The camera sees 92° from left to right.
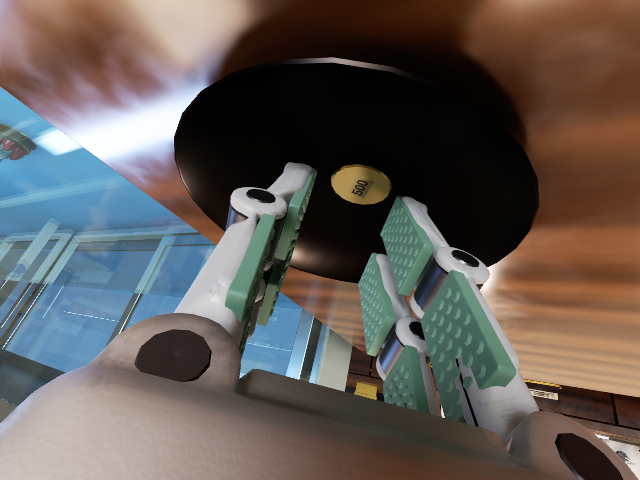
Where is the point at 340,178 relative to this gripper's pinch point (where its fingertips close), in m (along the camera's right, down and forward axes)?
(0.001, -0.030, 0.003)

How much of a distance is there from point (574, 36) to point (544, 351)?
310 millimetres

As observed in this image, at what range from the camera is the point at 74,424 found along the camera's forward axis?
27mm

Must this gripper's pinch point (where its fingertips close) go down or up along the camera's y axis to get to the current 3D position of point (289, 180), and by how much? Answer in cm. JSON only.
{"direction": "up", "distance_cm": 2.5}

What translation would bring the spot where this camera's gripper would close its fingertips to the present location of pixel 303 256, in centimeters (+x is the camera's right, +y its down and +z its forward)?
(-1.8, 0.6, 7.1)

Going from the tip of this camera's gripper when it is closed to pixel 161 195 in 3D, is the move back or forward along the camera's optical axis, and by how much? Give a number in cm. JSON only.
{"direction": "forward", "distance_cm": 6.5}

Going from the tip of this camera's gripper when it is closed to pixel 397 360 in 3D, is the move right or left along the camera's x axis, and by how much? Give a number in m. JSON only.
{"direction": "right", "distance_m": 0.018}

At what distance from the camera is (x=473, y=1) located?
7.3 centimetres

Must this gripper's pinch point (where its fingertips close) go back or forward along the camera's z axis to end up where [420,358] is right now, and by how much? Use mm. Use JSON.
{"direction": "back", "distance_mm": 33}

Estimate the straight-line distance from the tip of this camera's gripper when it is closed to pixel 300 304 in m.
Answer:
0.230

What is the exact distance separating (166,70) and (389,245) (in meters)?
0.105

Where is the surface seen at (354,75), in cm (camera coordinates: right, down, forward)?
(0.9, -4.3, 8.1)

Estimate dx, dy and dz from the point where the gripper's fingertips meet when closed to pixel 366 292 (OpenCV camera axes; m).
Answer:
(0.013, 0.019, 0.009)

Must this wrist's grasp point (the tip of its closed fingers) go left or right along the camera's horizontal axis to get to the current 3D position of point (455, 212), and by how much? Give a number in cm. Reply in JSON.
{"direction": "right", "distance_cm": 5.3}

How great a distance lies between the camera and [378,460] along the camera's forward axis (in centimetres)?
3.2

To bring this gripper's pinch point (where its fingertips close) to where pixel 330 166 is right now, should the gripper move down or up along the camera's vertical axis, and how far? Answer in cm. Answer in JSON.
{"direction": "up", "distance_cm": 3.5}

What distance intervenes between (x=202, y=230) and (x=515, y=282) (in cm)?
21.2

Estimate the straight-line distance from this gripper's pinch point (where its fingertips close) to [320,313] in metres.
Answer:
0.246

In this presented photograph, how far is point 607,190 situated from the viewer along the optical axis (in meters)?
0.112

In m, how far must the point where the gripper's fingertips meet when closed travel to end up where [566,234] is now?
0.104
